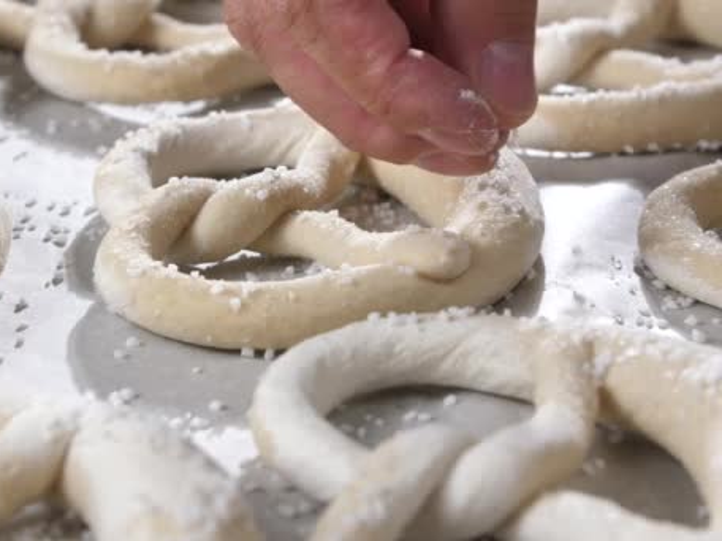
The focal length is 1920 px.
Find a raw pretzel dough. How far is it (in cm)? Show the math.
Location: (292, 225)
Opposite edges: (111, 225), (539, 241)
Apparent size = √((539 − 111)² + (241 − 225)²) = 428 px
True size ≈ 11.0 cm
Distance = focal length × true size / apparent size = 1920 × 11.0 / 428 = 49.3 cm
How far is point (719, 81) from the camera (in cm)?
55.0
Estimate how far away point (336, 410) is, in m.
0.45
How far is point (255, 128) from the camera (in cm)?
54.9
